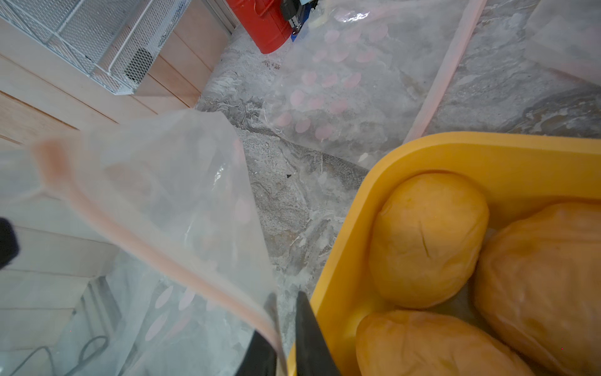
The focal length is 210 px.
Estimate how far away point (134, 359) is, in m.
0.315
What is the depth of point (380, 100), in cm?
25.4
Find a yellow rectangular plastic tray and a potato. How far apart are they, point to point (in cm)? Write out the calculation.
Yellow rectangular plastic tray: pixel (529, 171), depth ≈ 11.8 cm
Potato: pixel (430, 223), depth ≈ 12.4 cm
Offset across the image ≈ 5.8 cm
Depth offset = 12.4 − 11.8 = 0.6 cm
Total distance = √(offset across the image² + depth offset²) = √(5.8² + 0.6²) = 5.8 cm
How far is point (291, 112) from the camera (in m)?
0.336
